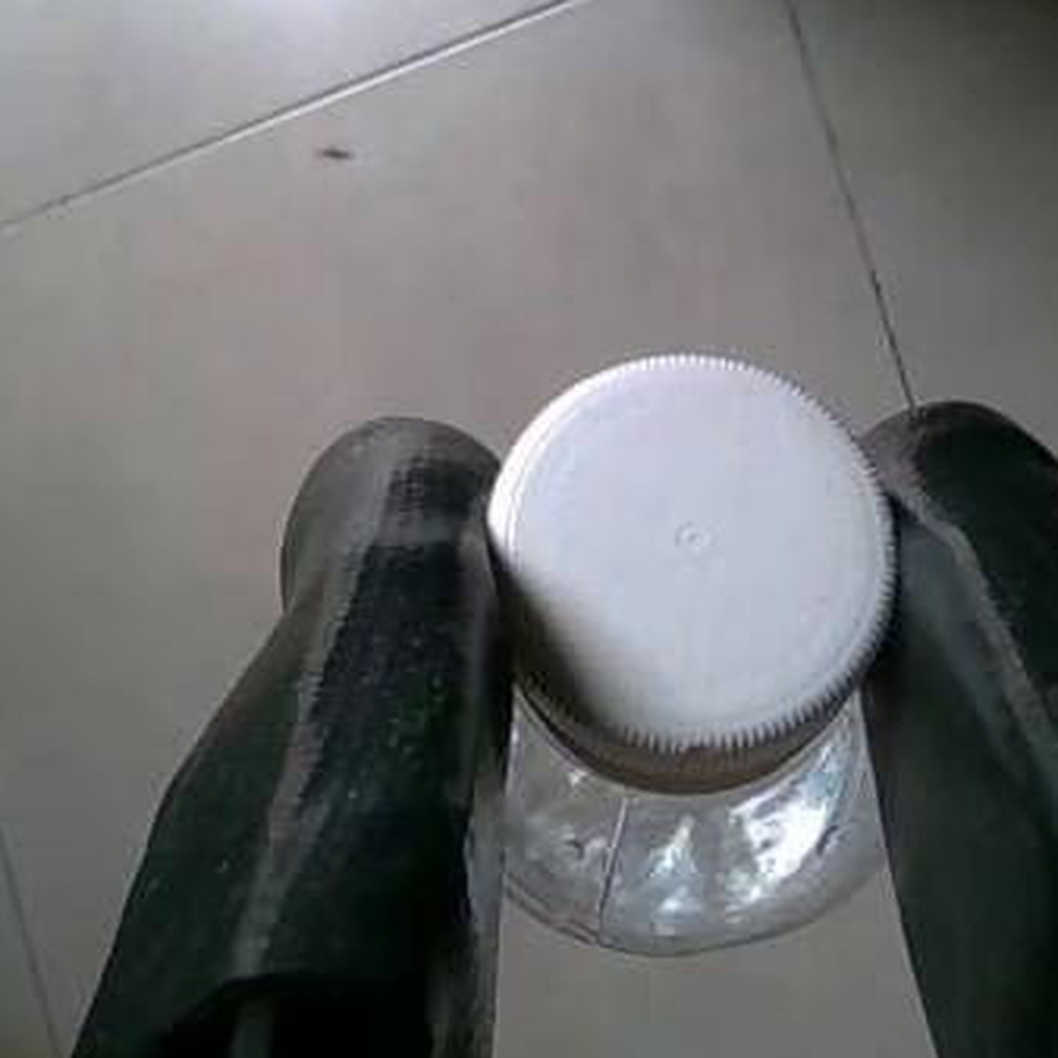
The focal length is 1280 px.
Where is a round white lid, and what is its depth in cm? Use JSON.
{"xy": [689, 522], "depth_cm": 8.3}
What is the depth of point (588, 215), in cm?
67.5
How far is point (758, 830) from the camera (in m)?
0.098
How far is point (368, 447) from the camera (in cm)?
8.5
